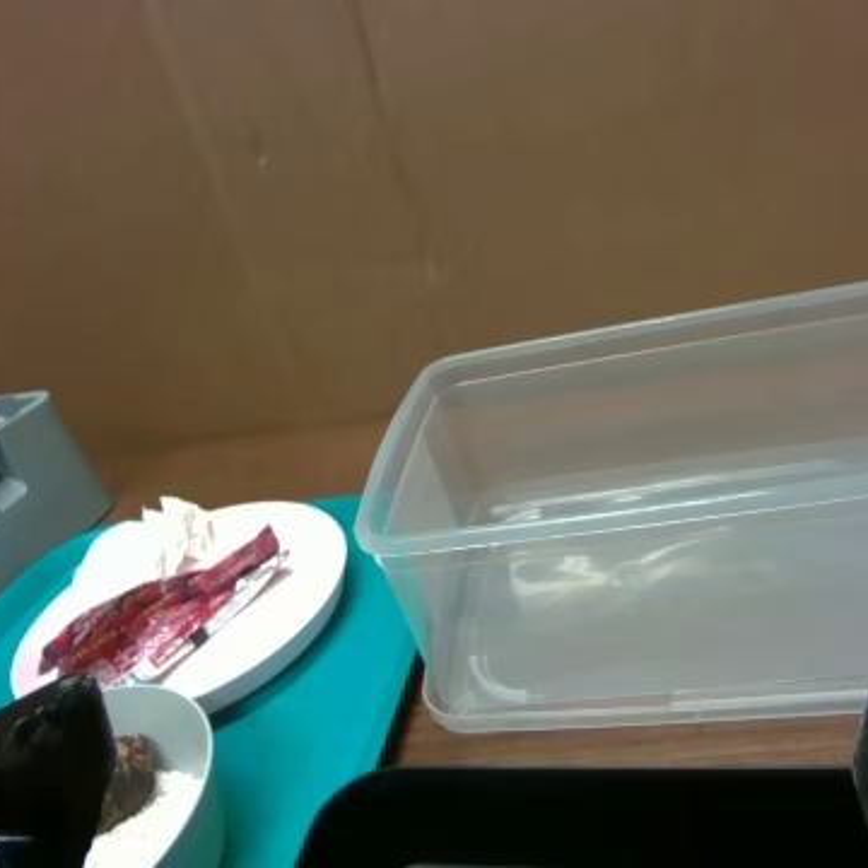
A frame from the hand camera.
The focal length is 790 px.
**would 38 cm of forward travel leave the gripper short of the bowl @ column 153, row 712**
No

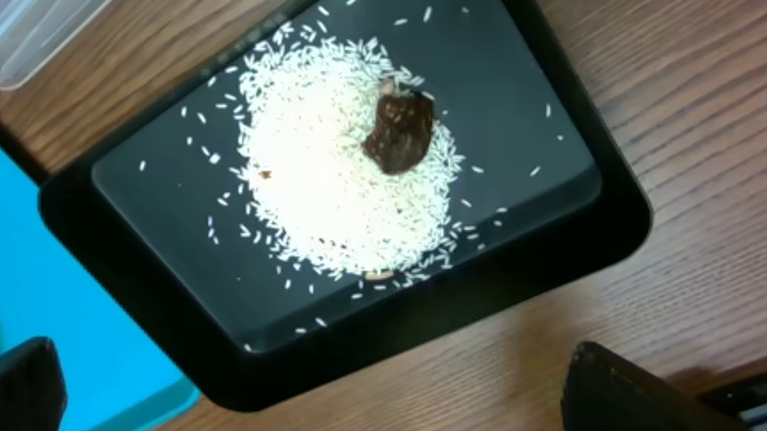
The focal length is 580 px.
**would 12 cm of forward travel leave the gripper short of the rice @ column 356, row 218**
Yes

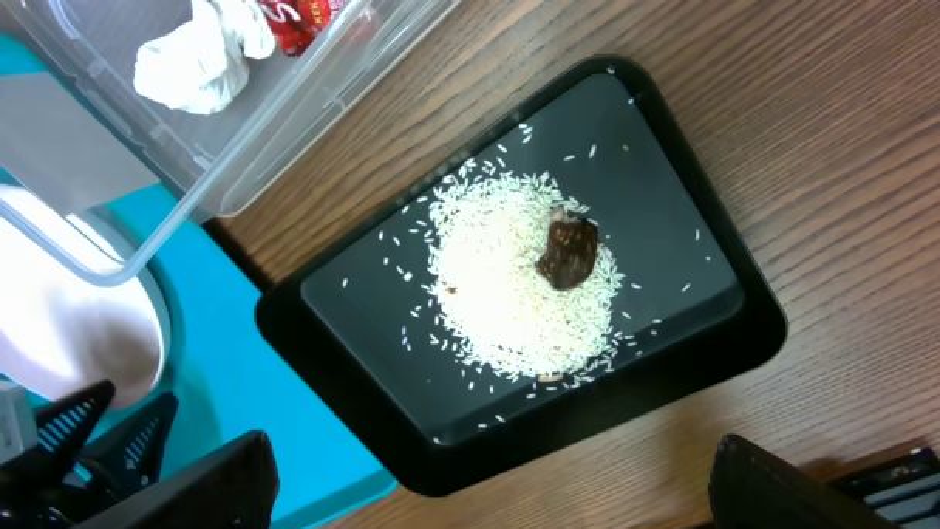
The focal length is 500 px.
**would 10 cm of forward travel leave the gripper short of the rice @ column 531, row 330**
Yes

